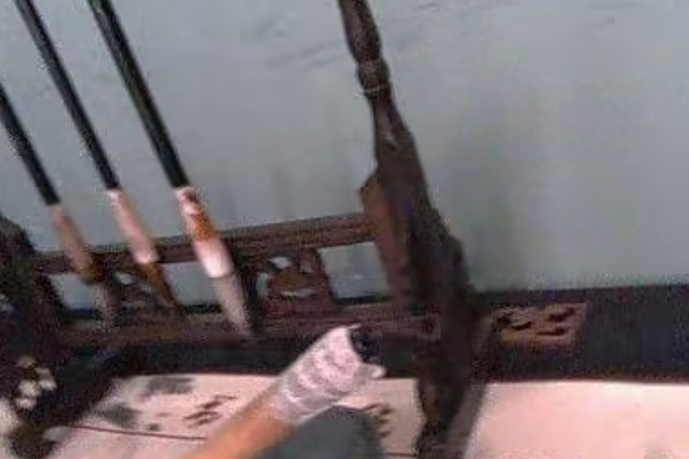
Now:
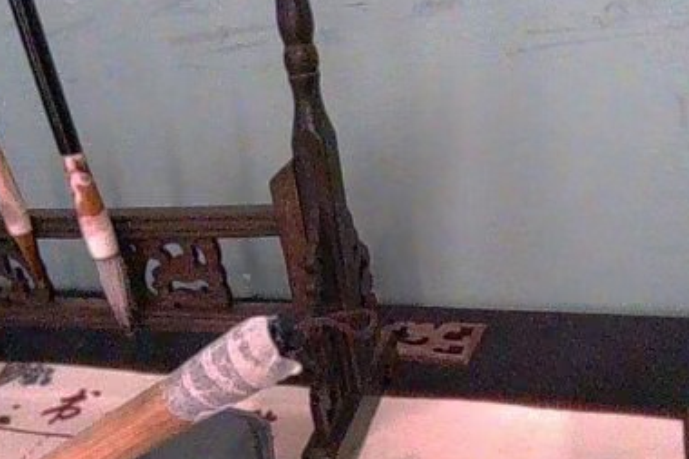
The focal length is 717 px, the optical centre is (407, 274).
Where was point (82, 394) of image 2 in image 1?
[217, 400]
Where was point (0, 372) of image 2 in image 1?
[148, 384]
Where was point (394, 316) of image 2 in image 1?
[501, 303]
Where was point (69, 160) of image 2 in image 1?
[180, 192]
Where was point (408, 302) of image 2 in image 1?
[512, 287]
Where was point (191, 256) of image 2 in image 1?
[297, 267]
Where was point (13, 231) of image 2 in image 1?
[142, 260]
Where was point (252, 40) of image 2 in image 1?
[337, 54]
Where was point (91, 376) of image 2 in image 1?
[225, 383]
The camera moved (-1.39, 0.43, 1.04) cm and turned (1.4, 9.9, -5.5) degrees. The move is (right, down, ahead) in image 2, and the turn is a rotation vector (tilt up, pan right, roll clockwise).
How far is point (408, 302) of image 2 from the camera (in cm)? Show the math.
In image 1: (512, 287)
Lens distortion: small
Corrected for the turn = (512, 287) rotated by (-1.4, -9.9, 5.5) degrees = (385, 308)
Disparity in x = 385 - 408 = -23 px
Pixels from centre = 385 - 407 = -22 px
Depth = (focal length * move right - pixels from centre * move ahead) / disparity = (717 * (-1.39) - (-22) * 1.04) / (-23) = (-996.63 - (-22.88)) / (-23) = -973.75 / (-23) = 42.3 cm
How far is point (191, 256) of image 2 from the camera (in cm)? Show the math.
In image 1: (297, 267)
Lens distortion: small
Corrected for the turn = (297, 267) rotated by (-1.4, -9.9, 5.5) degrees = (166, 268)
Disparity in x = 166 - 191 = -25 px
Pixels from centre = 166 - 407 = -241 px
Depth = (focal length * move right - pixels from centre * move ahead) / disparity = (717 * (-1.39) - (-241) * 1.04) / (-25) = (-996.63 - (-250.64)) / (-25) = -745.99 / (-25) = 29.8 cm
